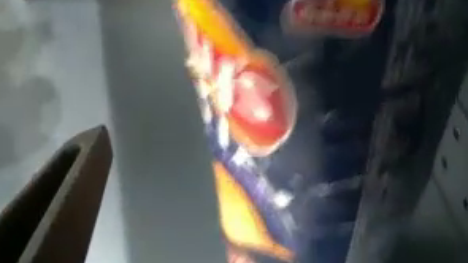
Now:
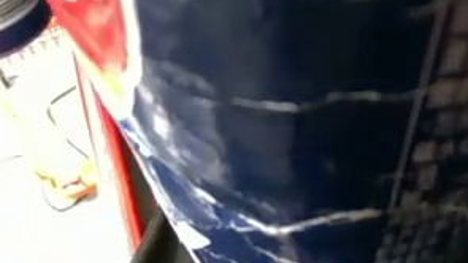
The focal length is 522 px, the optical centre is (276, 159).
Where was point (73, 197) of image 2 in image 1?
hidden
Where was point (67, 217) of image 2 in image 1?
hidden
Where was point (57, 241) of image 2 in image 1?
out of view
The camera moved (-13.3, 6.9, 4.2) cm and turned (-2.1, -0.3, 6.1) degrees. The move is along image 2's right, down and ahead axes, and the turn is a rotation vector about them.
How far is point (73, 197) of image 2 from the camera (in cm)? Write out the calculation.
In image 1: hidden, so can't triangulate
Depth ≈ 129.6 cm
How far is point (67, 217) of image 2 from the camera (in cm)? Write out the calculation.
In image 1: hidden, so can't triangulate
Depth ≈ 128.4 cm
